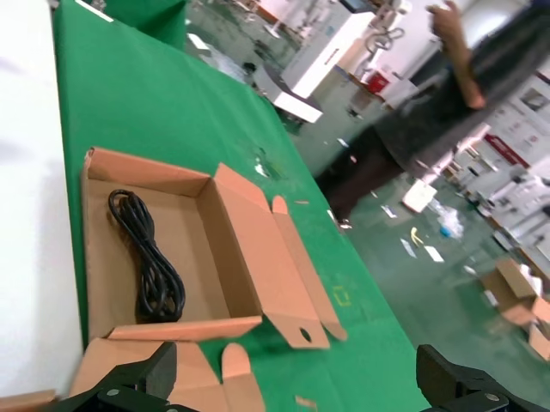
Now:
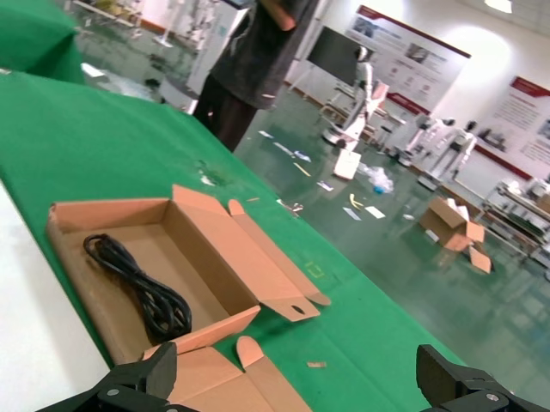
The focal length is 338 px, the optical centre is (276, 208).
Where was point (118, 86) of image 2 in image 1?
[217, 62]
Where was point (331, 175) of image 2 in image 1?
[398, 202]
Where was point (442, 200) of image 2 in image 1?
[514, 264]
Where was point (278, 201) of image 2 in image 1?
[329, 212]
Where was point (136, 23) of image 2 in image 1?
[252, 8]
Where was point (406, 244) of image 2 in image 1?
[459, 298]
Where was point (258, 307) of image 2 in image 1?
[259, 318]
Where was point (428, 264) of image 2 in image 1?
[477, 327]
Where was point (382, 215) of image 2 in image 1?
[441, 260]
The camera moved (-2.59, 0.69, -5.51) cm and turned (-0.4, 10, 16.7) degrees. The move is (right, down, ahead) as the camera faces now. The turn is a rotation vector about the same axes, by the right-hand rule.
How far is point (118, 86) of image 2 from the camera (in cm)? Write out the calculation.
In image 1: (217, 62)
Lens distortion: small
Corrected for the turn = (217, 62) rotated by (0.4, -10, -16.7) degrees = (111, 84)
Parallax in x = 111 - 118 = -7 px, too small to triangulate
Depth by eye: about 312.6 cm
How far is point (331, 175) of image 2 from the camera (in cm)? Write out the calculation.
In image 1: (398, 202)
Lens distortion: small
Corrected for the turn = (398, 202) rotated by (0.4, -10, -16.7) degrees = (329, 175)
Parallax in x = 329 - 331 = -2 px, too small to triangulate
Depth by eye: about 430.3 cm
